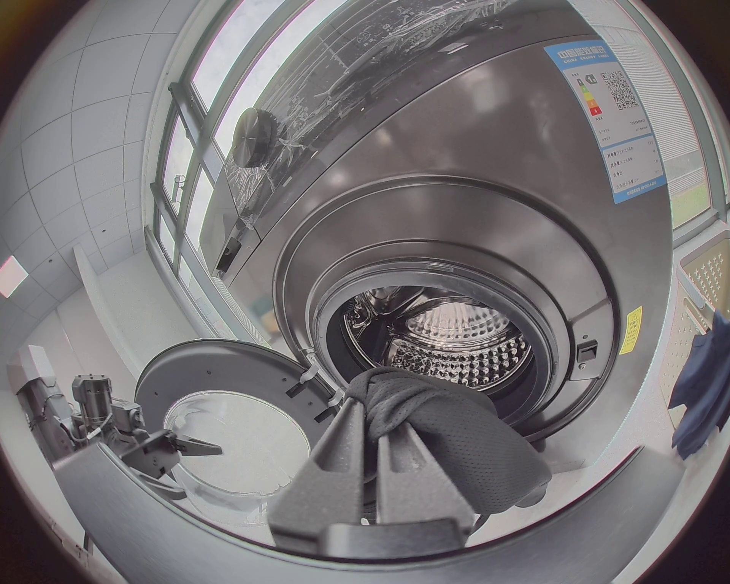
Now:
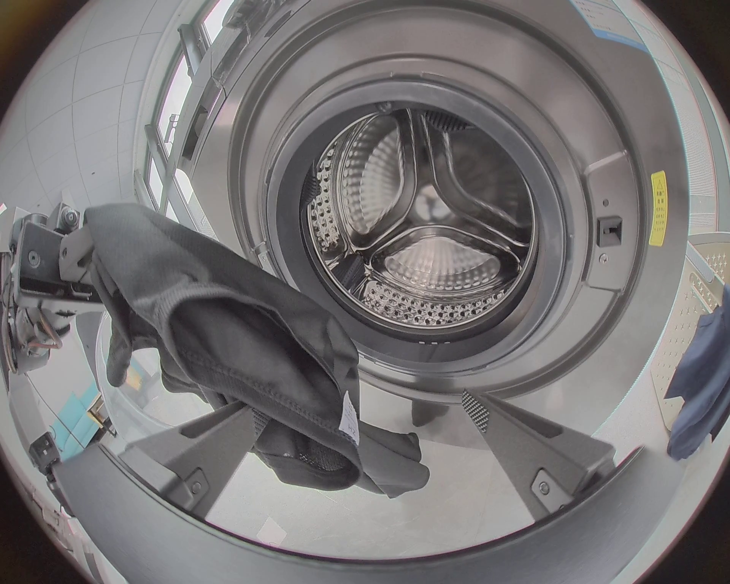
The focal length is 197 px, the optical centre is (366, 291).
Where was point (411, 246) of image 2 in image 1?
[430, 310]
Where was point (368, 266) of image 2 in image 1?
[392, 328]
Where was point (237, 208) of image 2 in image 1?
[284, 322]
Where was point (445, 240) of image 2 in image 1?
[460, 304]
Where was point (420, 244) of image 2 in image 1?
[438, 307]
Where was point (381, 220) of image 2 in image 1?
[399, 290]
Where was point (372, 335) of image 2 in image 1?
hidden
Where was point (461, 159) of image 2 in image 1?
hidden
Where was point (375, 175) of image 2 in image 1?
hidden
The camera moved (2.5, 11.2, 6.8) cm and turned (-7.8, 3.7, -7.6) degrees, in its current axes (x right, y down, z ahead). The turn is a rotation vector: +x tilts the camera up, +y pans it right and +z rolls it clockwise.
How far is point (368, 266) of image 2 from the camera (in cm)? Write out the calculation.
Match in image 1: (392, 328)
Lens distortion: small
Without the rotation = (392, 328) rotated by (7.8, -3.7, 7.6) degrees = (376, 303)
Shift in y = 303 - 266 = 37 px
Pixels from centre = 303 - 291 = 12 px
Depth = (focal length * move down - pixels from centre * move ahead) / shift = (197 * 11.2 - 12 * 6.8) / 37 = (2206.4 - 81.6) / 37 = 2124.8 / 37 = 57.4 cm
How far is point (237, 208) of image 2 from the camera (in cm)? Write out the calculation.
Match in image 1: (284, 322)
Lens distortion: too large to triangulate
Depth by eye ~ 24.6 cm
